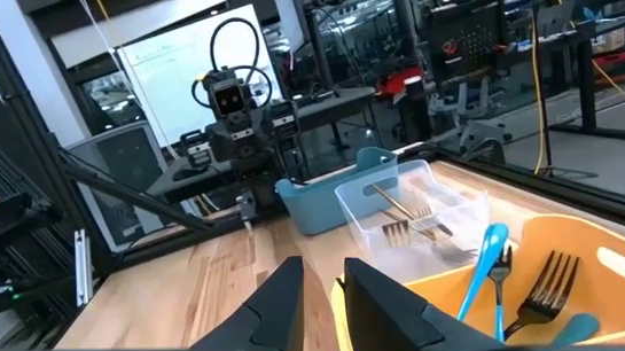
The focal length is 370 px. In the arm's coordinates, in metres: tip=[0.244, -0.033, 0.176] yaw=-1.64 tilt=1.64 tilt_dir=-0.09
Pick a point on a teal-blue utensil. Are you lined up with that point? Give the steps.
Teal-blue utensil: at (579, 330)
Going straight down, the gripper lands: below the image
Gap right in the image ≈ 0.157 m
Gap up in the image ≈ 0.133 m
Image right, in the arm's axes = (cos(yaw), sin(yaw)) = (cos(-1.64), sin(-1.64)) = (-0.069, -0.998)
Image up, in the arm's axes = (-sin(yaw), cos(yaw)) = (0.998, -0.069)
Move = gap right · image right + gap up · image up = 0.157 · (-0.069, -0.998) + 0.133 · (0.998, -0.069) = (0.122, -0.166) m
Target = tip + move = (0.244, -0.033) + (0.122, -0.166) = (0.366, -0.199) m
Distance to move = √(0.122² + (-0.166)²) = 0.206 m
Lined up (within 0.02 m)? 0.206 ≥ 0.02, so no
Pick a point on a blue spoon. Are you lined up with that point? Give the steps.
Blue spoon: at (498, 231)
Going straight down, the gripper lands: below the image
Gap right in the image ≈ 0.144 m
Gap up in the image ≈ 0.206 m
Image right, in the arm's axes = (cos(yaw), sin(yaw)) = (cos(-1.64), sin(-1.64)) = (-0.069, -0.998)
Image up, in the arm's axes = (-sin(yaw), cos(yaw)) = (0.998, -0.069)
Move = gap right · image right + gap up · image up = 0.144 · (-0.069, -0.998) + 0.206 · (0.998, -0.069) = (0.196, -0.158) m
Target = tip + move = (0.244, -0.033) + (0.196, -0.158) = (0.440, -0.191) m
Distance to move = √(0.196² + (-0.158)²) = 0.252 m
Lined up (within 0.02 m)? 0.252 ≥ 0.02, so no
